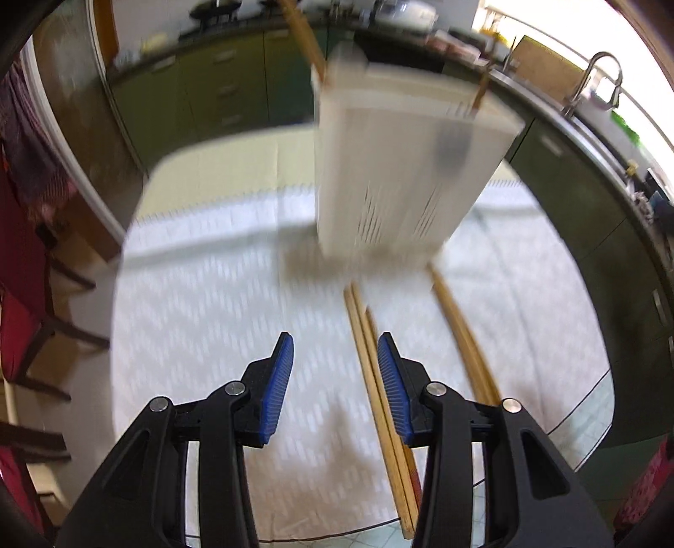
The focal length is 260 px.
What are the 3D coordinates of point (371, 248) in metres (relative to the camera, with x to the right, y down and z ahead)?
(0.035, -0.027, 0.245)

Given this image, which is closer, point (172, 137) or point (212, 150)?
point (212, 150)

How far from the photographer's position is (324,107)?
0.386ft

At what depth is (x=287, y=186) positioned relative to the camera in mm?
293

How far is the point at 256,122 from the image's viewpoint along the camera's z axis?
4.680ft

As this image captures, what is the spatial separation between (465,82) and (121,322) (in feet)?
3.589

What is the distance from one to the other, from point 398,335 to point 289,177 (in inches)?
8.76

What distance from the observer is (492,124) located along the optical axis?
0.121 metres

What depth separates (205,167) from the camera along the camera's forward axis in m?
0.308

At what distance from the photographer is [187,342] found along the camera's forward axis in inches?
7.85

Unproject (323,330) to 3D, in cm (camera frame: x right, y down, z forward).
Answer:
(-1.0, 4.5, 21.5)

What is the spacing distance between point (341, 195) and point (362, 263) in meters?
0.089

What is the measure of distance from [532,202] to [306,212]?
1.223 ft

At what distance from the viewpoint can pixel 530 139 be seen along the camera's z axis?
1.801ft

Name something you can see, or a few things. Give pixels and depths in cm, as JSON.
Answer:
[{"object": "white-clothed table", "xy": [202, 321], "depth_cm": 21.0}, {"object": "white slotted plastic utensil holder", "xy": [400, 169], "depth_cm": 15.5}]

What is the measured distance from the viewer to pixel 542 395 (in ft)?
0.619

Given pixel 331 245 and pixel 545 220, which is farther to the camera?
pixel 545 220

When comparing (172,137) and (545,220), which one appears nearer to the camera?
(545,220)
